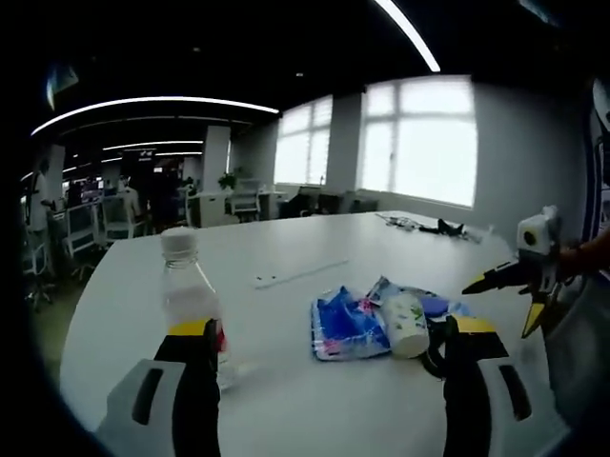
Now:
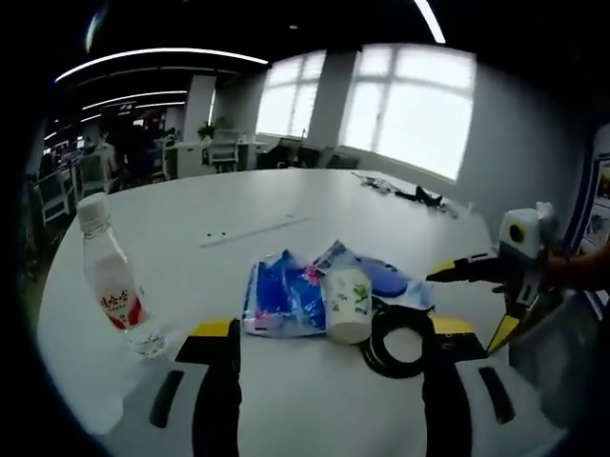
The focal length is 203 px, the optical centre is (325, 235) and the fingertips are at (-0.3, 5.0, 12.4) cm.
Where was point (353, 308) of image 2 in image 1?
[413, 324]
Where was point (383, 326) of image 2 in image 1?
[436, 339]
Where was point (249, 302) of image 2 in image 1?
[315, 333]
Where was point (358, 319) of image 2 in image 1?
[419, 332]
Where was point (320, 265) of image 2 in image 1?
[372, 297]
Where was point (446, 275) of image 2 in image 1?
[478, 287]
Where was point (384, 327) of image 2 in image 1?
[437, 341]
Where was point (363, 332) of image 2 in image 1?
[423, 344]
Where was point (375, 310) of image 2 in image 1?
[428, 327]
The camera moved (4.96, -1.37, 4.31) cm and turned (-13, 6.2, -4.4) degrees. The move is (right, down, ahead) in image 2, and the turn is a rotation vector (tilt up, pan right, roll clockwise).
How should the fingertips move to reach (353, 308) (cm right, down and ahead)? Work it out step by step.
Same point in image 1: (413, 324)
Lens distortion: too large to triangulate
Depth by eye ≈ 21.1 cm
Right of the camera ≈ 3.1 cm
Down from the camera ≈ 8.0 cm
From the fingertips = (right, down, depth) - fingertips = (3.1, 8.0, 21.1) - (-0.3, 5.0, 12.4) = (3.4, 3.0, 8.7) cm
Is that point where the fingertips would close? no
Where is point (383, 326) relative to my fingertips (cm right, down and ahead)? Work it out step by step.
Same point in image 1: (436, 339)
Lens distortion: too large to triangulate
Depth by eye ≈ 25.1 cm
Right of the camera ≈ 8.1 cm
Down from the camera ≈ 12.5 cm
From the fingertips = (right, down, depth) - fingertips = (8.1, 12.5, 25.1) - (-0.3, 5.0, 12.4) = (8.4, 7.5, 12.7) cm
Is that point where the fingertips would close? no
